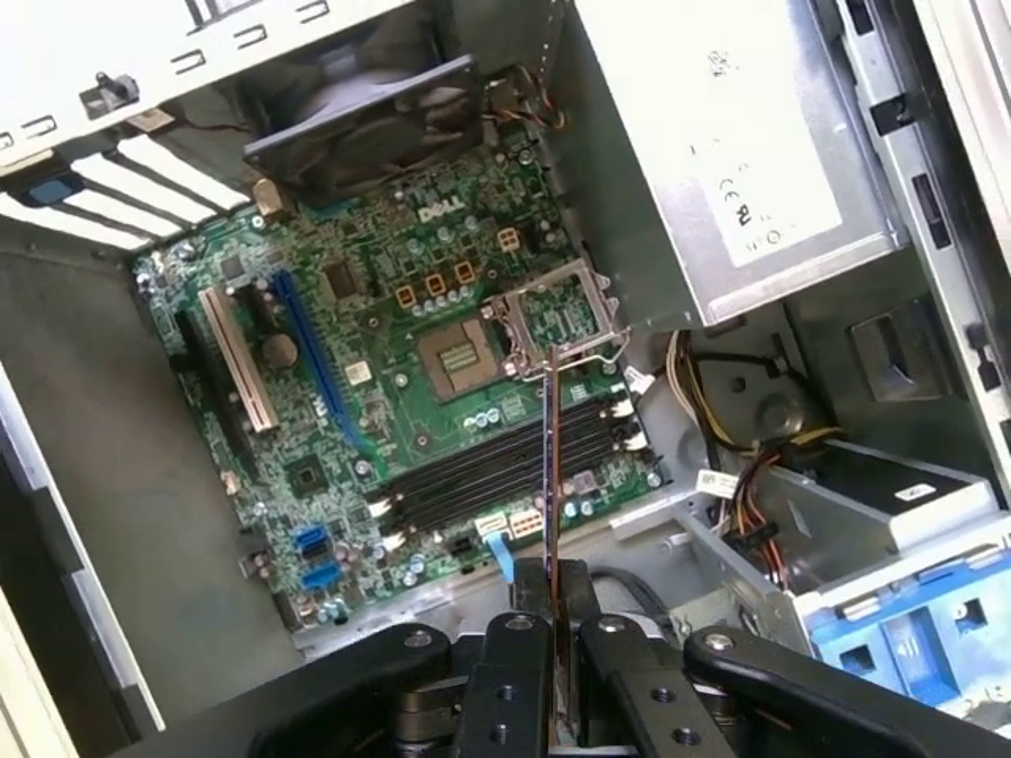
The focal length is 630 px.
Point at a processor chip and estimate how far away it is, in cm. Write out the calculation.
Location: (458, 359)
Edge pixels: (445, 326), (470, 391)
Apparent size = √((470 − 445)² + (391 − 326)²) = 70 px
Real size ≈ 4.0 cm
Distance from the camera = focal length × real size / apparent size = 630 × 4.0 / 70 = 36.0 cm
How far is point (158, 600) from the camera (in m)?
0.281
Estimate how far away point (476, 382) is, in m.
0.366
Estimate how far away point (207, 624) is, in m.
0.307
